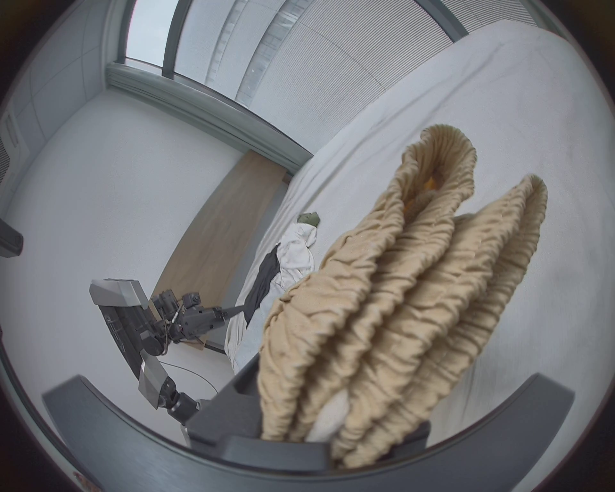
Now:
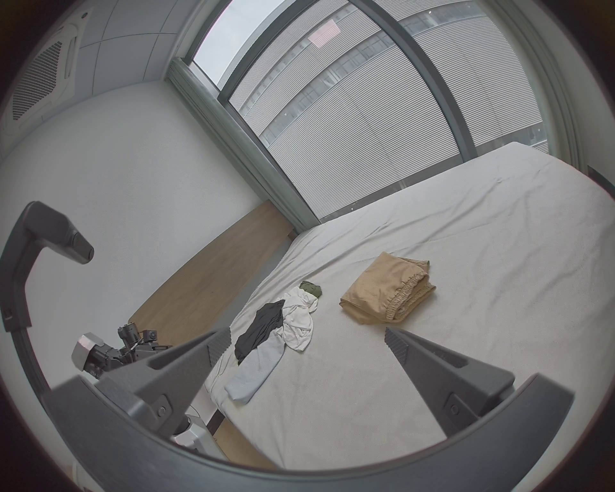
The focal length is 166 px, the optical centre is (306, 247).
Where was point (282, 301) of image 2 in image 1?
[278, 244]
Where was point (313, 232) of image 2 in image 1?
[307, 166]
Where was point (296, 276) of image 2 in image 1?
[293, 213]
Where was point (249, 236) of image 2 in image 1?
[238, 192]
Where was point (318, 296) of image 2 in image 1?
[316, 224]
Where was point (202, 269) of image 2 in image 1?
[197, 242]
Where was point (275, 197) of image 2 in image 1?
[255, 143]
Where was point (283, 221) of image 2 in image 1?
[273, 166]
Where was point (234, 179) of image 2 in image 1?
[207, 143]
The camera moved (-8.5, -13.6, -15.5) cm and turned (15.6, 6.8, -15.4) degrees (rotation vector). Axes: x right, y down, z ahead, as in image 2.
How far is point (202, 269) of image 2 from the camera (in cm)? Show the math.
Match in image 1: (197, 242)
Lens distortion: too large to triangulate
Depth by eye ≈ 99.3 cm
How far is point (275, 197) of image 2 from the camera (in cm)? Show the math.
Match in image 1: (255, 143)
Lens distortion: too large to triangulate
Depth by eye ≈ 151.4 cm
